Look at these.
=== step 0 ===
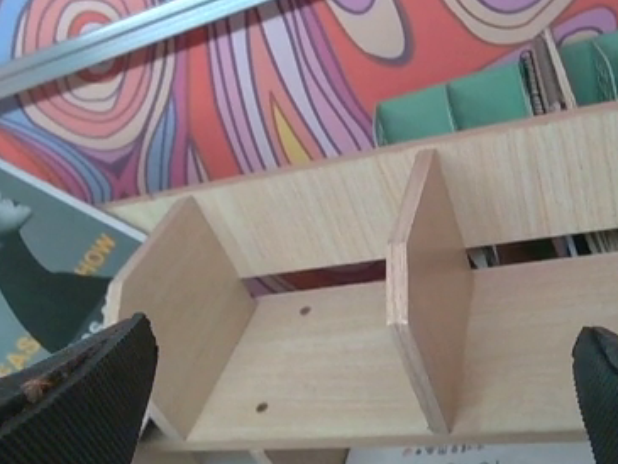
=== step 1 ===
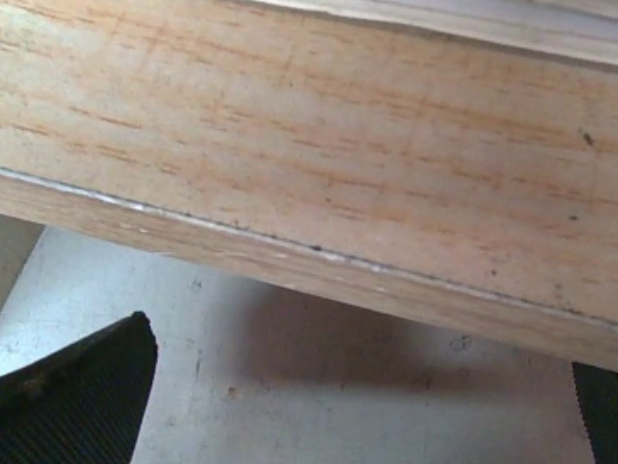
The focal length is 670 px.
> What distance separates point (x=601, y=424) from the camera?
5.0 in
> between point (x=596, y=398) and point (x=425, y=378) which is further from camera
point (x=425, y=378)
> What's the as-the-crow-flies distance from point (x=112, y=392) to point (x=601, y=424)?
3.8 in
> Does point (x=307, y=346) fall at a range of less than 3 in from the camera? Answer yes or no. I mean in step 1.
no
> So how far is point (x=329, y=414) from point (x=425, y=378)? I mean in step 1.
1.1 in
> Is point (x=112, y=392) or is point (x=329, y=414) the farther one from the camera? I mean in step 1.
point (x=329, y=414)
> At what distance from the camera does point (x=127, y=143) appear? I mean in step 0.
32.5 in
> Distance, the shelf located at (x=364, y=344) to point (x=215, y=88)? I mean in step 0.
16.7 in
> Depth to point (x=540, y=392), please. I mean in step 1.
6.9 in
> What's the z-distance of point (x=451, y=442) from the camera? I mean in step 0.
14.7 in
